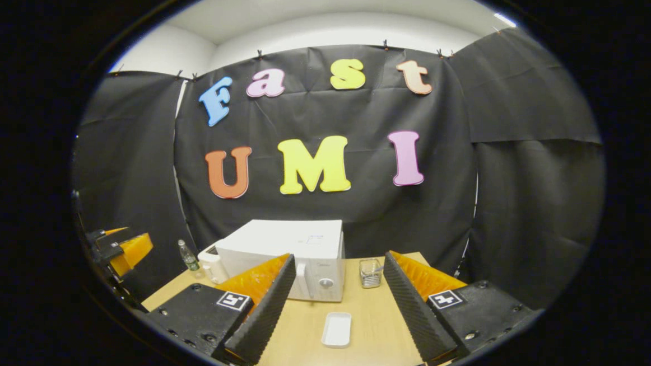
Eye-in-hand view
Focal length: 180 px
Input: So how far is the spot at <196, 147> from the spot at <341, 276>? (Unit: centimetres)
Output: 112.7 centimetres
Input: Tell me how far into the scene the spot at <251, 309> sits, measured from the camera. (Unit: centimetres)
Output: 6.3 centimetres
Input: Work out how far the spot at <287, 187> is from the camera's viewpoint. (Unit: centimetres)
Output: 91.3 centimetres
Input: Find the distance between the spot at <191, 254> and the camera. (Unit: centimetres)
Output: 55.7 centimetres
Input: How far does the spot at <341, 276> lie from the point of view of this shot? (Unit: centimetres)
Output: 51.7 centimetres
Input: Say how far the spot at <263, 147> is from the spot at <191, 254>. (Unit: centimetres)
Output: 70.2 centimetres
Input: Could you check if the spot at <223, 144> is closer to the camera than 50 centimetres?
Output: no
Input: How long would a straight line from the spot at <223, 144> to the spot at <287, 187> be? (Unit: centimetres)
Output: 48.2 centimetres
